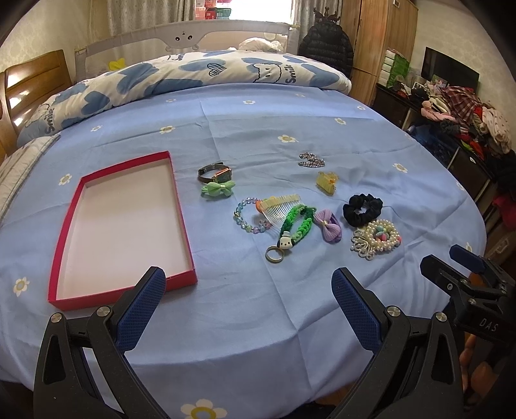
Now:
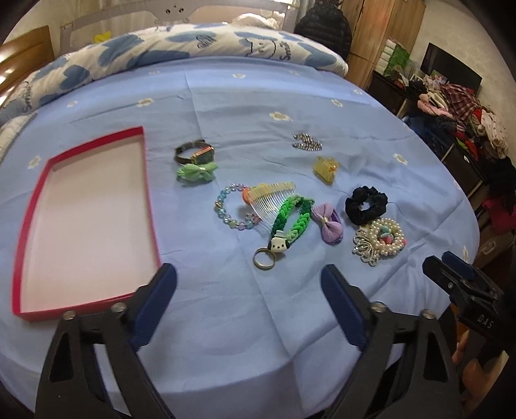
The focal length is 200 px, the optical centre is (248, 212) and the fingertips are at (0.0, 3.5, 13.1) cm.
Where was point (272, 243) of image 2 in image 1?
[280, 242]
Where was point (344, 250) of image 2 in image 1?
[343, 248]
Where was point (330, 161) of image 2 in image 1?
[330, 175]
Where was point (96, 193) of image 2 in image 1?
[132, 207]
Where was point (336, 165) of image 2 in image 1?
[336, 178]
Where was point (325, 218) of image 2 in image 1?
[325, 221]
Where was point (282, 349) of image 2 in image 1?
[289, 324]
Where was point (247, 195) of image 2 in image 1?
[259, 205]
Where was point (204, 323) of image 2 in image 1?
[225, 304]
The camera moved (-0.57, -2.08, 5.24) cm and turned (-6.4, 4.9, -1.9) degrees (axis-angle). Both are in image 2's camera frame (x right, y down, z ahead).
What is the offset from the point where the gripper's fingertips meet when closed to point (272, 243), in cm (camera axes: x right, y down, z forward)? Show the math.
Same point in image 1: (280, 242)
Lens distortion: small
With the camera's turn undone = (280, 242) rotated by (6.4, -4.9, 1.9) degrees = (262, 220)
Shift in y = 220 - 243 = -23 px
Pixels from centre = 220 - 212 = 8 px
Depth = (focal length * move down - pixels from centre * move ahead) / shift = (200 * (-2.08) - 8 * 5.24) / (-23) = (-416 - 41.92) / (-23) = -457.92 / (-23) = 19.9 cm
Right of the camera = (x - centre x) * depth / focal length = (272 - 248) * 19.9 / 200 = 2.4 cm
Down from the camera = (y - centre y) * depth / focal length = (243 - 212) * 19.9 / 200 = 3.1 cm
Offset = (right, down, depth) - fingertips = (2.4, 3.1, 19.9) - (0.0, 3.5, 13.1) = (2.4, -0.4, 6.8) cm
Would the fingertips close on that exact spot? no
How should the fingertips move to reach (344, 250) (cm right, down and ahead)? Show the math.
Same point in image 1: (343, 248)
Lens distortion: small
With the camera's turn undone = (343, 248) rotated by (6.4, -4.9, 1.9) degrees = (321, 227)
Shift in x = 321 - 344 = -23 px
Pixels from centre = 321 - 248 = 73 px
Depth = (focal length * move right - pixels from centre * move ahead) / shift = (200 * (-0.57) - 73 * 5.24) / (-23) = (-114 - 382.52) / (-23) = -496.52 / (-23) = 21.6 cm
Right of the camera ≈ 11.4 cm
Down from the camera ≈ 4.6 cm
Offset = (right, down, depth) - fingertips = (11.4, 4.6, 21.6) - (0.0, 3.5, 13.1) = (11.4, 1.1, 8.5) cm
Would the fingertips close on that exact spot? no
